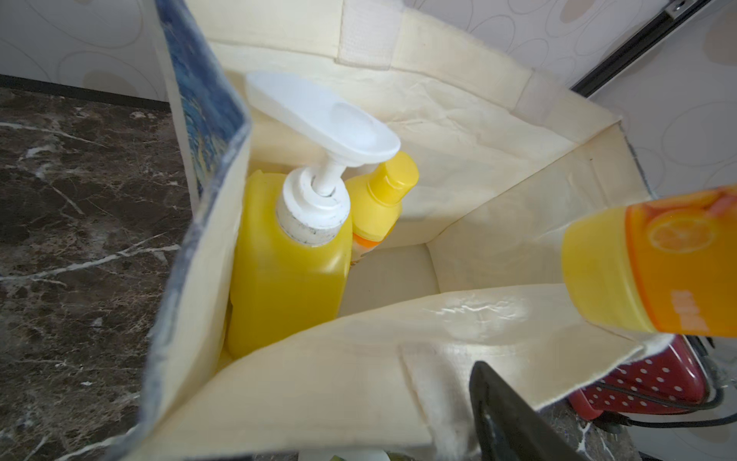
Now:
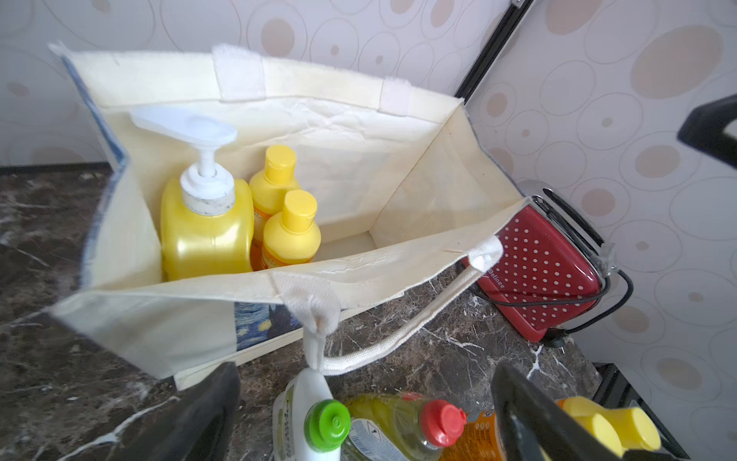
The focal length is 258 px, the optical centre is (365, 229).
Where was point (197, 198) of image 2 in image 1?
[302, 225]
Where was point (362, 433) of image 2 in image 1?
out of view
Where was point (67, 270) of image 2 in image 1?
[103, 225]
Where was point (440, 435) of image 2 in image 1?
out of view
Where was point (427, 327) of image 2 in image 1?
hidden
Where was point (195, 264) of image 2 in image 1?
[272, 305]
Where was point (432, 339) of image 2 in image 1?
hidden
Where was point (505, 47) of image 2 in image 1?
[633, 65]
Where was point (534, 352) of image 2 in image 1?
[582, 429]
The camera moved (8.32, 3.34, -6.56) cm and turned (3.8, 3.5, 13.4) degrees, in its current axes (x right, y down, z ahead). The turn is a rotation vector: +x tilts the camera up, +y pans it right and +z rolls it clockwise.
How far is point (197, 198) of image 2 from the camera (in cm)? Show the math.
Match in image 1: (302, 225)
Lens distortion: small
Corrected for the turn = (302, 225) rotated by (-3.8, -3.5, -13.4) degrees = (288, 259)
Shift in x = 288 - 197 = 91 px
Pixels from centre = 288 - 365 = -77 px
Depth = (focal length * move right - pixels from centre * move ahead) / shift = (258 * 8.32 - (-77) * (-6.56)) / 91 = (2146.56 - 505.12) / 91 = 1641.44 / 91 = 18.0 cm
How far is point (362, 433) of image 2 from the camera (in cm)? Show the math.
Match in image 1: out of view, so can't triangulate
Depth ≈ 27.9 cm
